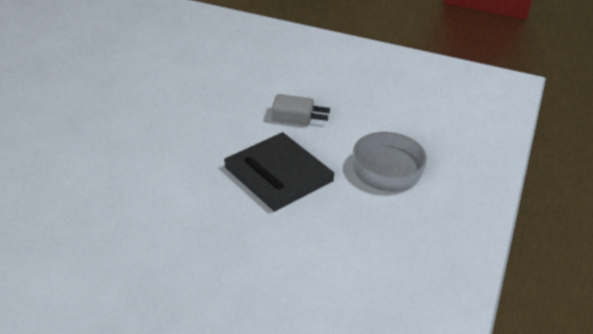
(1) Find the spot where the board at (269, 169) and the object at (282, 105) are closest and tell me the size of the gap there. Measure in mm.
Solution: 26
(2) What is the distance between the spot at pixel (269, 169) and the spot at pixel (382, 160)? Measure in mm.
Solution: 106
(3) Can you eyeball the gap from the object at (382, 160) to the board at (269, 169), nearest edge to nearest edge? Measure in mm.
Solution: 21
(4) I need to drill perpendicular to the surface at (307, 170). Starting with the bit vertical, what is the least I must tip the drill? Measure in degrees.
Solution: 0
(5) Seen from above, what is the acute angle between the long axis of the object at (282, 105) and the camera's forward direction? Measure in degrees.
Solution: 82
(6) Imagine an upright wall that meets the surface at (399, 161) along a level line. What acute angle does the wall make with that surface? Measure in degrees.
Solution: 90
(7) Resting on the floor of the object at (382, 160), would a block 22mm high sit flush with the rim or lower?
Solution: no
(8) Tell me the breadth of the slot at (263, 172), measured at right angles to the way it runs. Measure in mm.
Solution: 9
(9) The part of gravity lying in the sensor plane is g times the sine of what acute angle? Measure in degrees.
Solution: 50
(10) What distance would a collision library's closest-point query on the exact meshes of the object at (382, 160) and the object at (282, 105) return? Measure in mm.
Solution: 49
